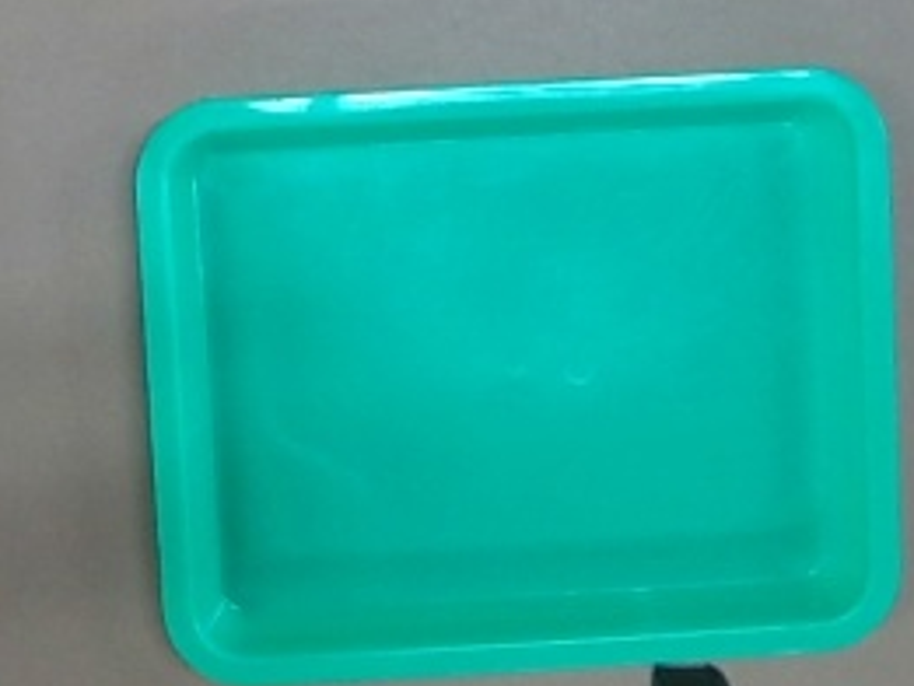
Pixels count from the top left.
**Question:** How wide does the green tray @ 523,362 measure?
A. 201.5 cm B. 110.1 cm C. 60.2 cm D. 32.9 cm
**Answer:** D

